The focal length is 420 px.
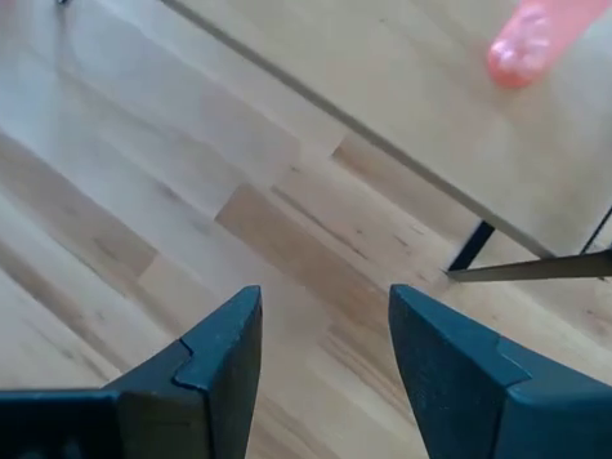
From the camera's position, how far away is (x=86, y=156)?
0.33 m

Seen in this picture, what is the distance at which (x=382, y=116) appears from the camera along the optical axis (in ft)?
0.57

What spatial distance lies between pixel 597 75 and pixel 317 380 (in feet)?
0.79

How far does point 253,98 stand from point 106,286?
0.612 feet

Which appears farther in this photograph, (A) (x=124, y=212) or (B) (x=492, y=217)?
(A) (x=124, y=212)

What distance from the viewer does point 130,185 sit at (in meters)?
0.33

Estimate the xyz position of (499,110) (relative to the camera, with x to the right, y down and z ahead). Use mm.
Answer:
(78, -48, 172)

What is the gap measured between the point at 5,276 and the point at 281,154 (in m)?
0.24

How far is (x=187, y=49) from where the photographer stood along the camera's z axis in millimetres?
342

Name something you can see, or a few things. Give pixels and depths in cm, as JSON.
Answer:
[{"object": "shelf leg", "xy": [543, 267], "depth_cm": 17.0}, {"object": "red bottle", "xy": [528, 35], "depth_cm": 16.2}]

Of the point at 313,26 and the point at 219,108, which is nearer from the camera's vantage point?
the point at 313,26

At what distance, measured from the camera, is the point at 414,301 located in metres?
0.10

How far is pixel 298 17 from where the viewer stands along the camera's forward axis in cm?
18.1

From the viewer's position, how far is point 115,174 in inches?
12.94

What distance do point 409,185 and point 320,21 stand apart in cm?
16.7

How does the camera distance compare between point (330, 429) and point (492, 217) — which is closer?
point (492, 217)

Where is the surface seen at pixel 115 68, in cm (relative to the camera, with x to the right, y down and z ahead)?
(-15.9, -13.4, 34.2)

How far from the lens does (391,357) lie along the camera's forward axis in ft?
0.99
